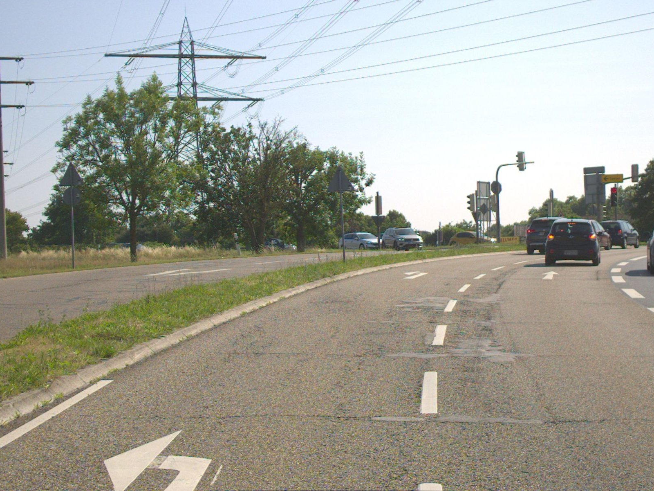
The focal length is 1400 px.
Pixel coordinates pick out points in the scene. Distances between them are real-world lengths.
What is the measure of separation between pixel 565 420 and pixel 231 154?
2284 inches

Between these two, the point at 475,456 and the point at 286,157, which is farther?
the point at 286,157

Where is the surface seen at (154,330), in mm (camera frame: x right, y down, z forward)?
(-2071, 1015, 16845)

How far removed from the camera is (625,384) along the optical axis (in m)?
13.0

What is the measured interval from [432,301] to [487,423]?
14.8m

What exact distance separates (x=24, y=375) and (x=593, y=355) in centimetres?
658

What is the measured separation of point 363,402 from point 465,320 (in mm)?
9367

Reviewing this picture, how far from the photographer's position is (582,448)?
9.51 metres

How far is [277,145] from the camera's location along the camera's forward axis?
6672cm

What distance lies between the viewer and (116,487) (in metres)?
8.07

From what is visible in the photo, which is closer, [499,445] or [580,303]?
[499,445]

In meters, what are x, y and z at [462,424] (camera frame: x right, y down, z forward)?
(1.01, 1.32, 10.41)

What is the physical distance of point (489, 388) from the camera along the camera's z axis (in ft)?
42.1

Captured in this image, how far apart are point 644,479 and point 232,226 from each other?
2320 inches

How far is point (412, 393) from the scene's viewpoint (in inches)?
489

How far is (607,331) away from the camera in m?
19.0

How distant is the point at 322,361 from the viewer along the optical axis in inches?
594

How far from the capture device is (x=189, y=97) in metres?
55.7

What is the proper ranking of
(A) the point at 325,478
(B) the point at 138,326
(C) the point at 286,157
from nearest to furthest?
(A) the point at 325,478 < (B) the point at 138,326 < (C) the point at 286,157

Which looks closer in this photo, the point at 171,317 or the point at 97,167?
the point at 171,317

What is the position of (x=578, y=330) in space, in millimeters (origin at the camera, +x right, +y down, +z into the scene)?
(3422, 1150, 19035)

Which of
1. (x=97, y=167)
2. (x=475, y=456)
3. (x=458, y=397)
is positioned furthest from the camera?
(x=97, y=167)

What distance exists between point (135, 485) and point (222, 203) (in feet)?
193
